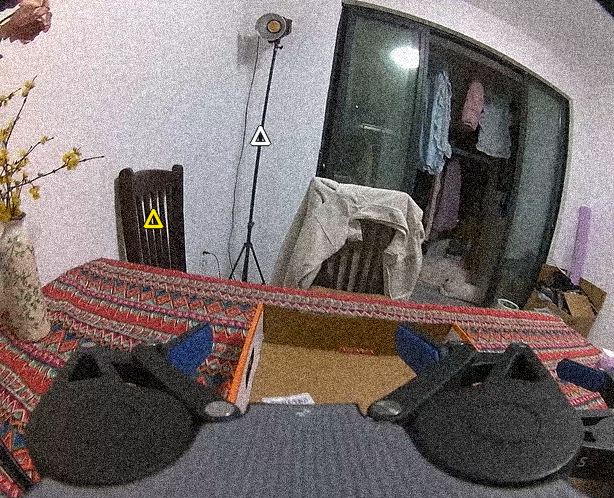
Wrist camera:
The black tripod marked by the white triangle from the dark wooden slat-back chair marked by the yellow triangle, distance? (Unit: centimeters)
98 centimeters

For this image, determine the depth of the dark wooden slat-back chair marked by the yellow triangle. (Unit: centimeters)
87 centimeters

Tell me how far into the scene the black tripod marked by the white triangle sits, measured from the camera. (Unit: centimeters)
161 centimeters

